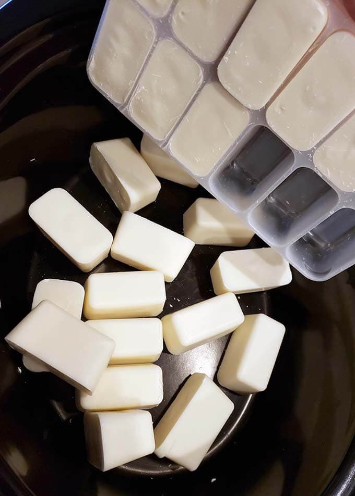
How far off is the white chocolate piece seen at (63, 345) from whoever took this picture, in cm?
=> Approximately 38.0 centimeters.
How far off is the empty tray compartment seen at (293, 207) from whoever took this picture, in cm?
=> Approximately 40.9 centimeters.
How far off is the point at (40, 39) from whoever took this picture, in cm?
=> Approximately 38.5 centimeters.
How far off is the point at (216, 327) from whoever took this picture, in cm?
=> Approximately 41.9 centimeters.
How far off is the point at (315, 294) from whoever took this picture, in cm?
=> Approximately 44.0 centimeters.
How far off is the point at (334, 347) from whoever took this picture, in cm?
=> Approximately 42.3 centimeters.
The white chocolate piece seen at (63, 345) is how far from the empty tray compartment seen at (293, 207), in cm?
=> Best guess: 13.6 centimeters.
